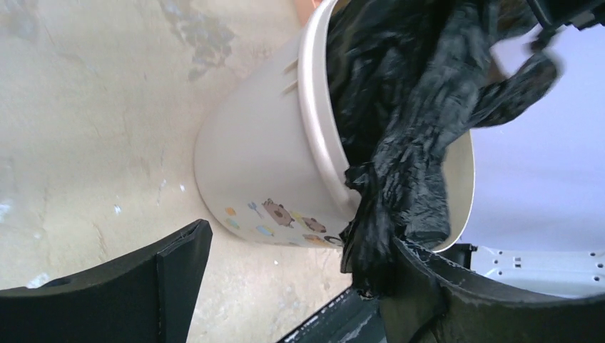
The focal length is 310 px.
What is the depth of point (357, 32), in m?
0.18
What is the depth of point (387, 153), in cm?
13.8
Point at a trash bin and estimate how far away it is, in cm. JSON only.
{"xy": [270, 160], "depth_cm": 23.2}
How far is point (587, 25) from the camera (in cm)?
17.5
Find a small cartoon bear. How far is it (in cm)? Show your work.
Location: (276, 210)
Endpoints: (267, 200), (291, 227)
Apparent span = √((291 − 267)² + (227 − 200)²) = 36 px
Physical span ≈ 3.2 cm
Depth = focal length × physical span / apparent span = 310 × 3.2 / 36 = 27.6 cm
